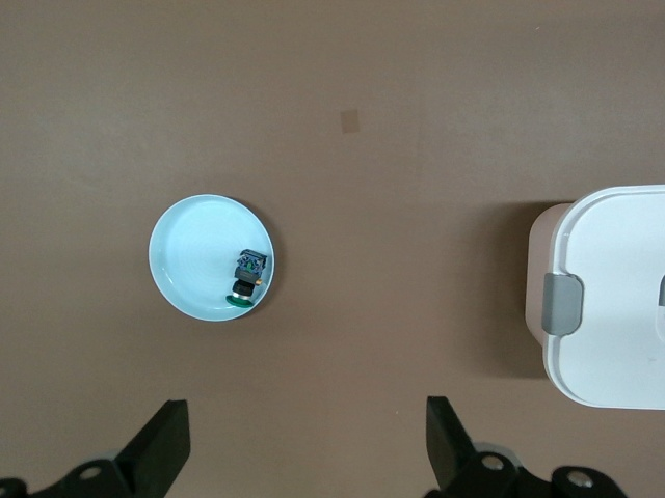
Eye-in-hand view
Would a 38 centimeters slot accommodate the blue plate widthwise?
yep
Quick one: depth of the blue plate? Tell me briefly.
Estimated at 59.3 centimeters.
